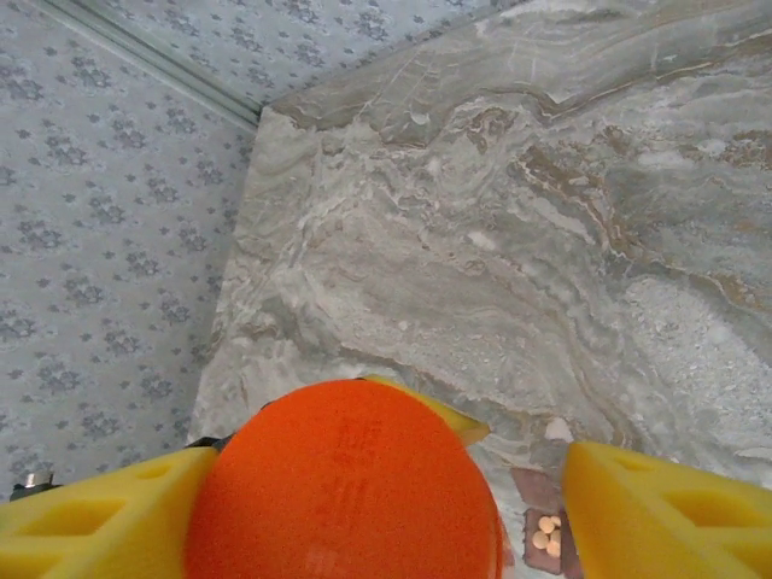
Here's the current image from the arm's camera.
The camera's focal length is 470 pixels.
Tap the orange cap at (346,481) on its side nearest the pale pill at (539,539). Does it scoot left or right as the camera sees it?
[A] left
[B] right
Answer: [A]
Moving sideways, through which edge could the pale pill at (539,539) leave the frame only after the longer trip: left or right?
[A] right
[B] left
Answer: [B]
